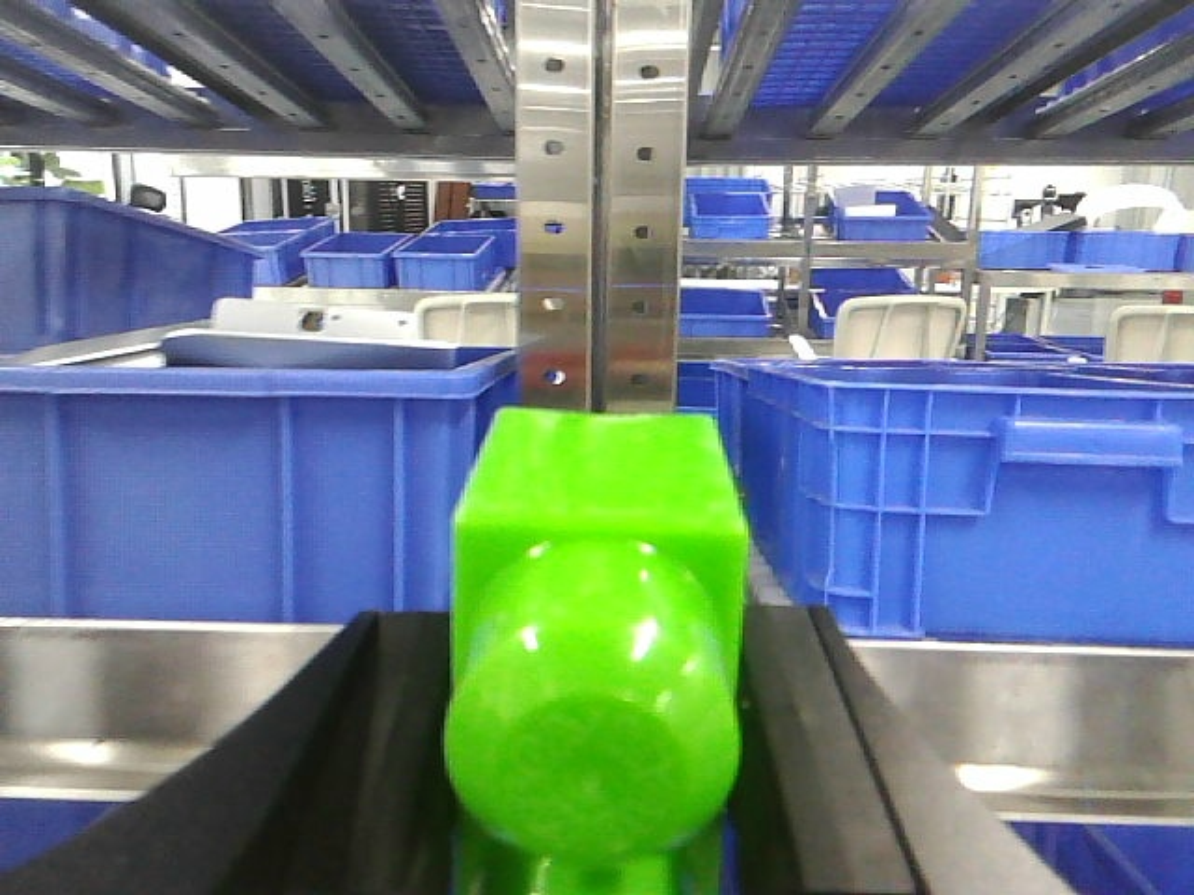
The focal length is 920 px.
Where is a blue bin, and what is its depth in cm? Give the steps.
Position in the image: (245, 485)
Endpoints: (255, 370), (262, 621)
Apparent size = sqrt((262 - 255)^2 + (621 - 370)^2) = 251 px
Physical size ≈ 14.6 cm
Distance = focal length * physical size / apparent size = 920 * 14.6 / 251 = 53.5 cm
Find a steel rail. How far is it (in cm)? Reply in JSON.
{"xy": [189, 709], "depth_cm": 50.2}
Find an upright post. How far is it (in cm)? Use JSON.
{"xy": [601, 207], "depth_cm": 60.6}
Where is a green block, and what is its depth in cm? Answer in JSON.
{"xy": [597, 523], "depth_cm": 9.1}
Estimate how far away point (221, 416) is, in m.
0.514
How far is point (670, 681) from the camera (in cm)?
8.2
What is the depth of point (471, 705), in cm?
8.4
